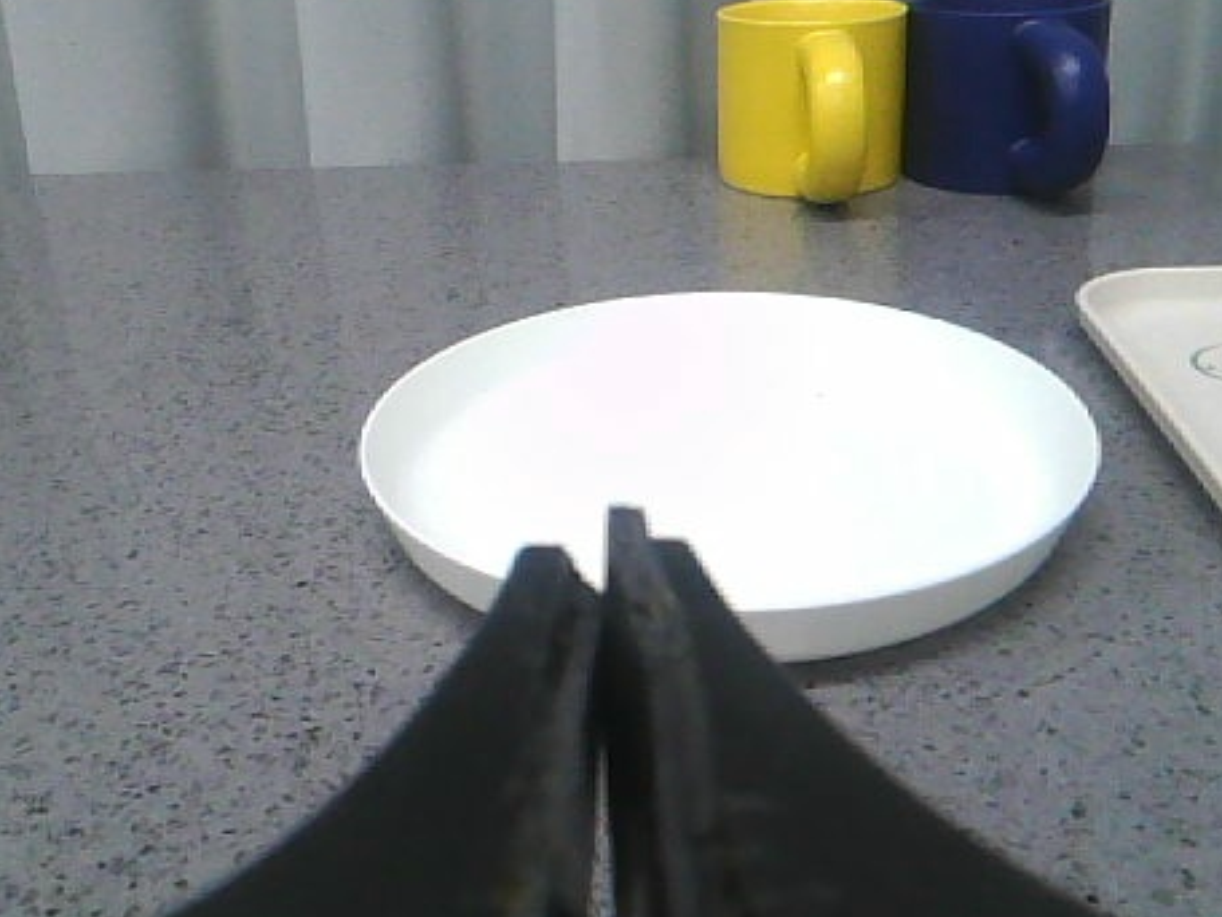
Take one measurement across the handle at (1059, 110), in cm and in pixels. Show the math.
True span: about 7.0 cm
Opposite edges: (1058, 192), (1062, 23)
Span in pixels = sqrt((1062 - 1058)^2 + (192 - 23)^2) = 169 px
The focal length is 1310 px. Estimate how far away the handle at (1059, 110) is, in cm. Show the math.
Depth = focal length * true span / span in pixels = 1310 * 7.0 / 169 = 54.3 cm
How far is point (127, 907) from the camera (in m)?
0.22
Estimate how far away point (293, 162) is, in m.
0.72
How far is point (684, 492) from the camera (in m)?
0.35
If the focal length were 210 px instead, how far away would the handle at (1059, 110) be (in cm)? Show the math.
Depth = focal length * true span / span in pixels = 210 * 7.0 / 169 = 8.7 cm
